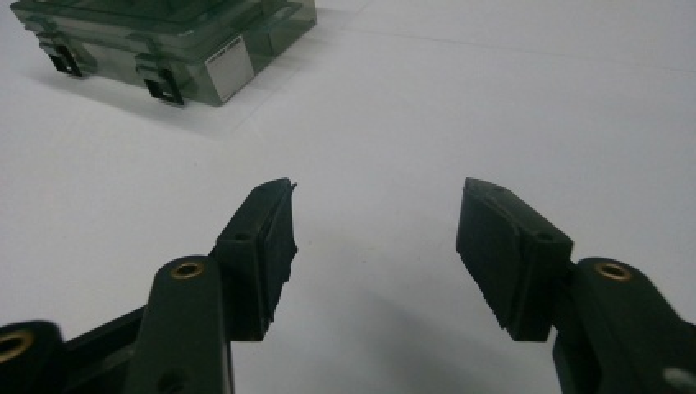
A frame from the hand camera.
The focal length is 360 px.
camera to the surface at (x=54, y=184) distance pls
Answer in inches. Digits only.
7.9

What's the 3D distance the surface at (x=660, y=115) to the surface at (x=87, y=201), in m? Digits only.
0.303

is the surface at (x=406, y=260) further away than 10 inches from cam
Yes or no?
No.

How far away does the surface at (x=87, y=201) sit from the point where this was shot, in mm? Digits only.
189

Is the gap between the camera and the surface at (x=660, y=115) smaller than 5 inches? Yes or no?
No.

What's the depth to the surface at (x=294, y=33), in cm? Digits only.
27.2

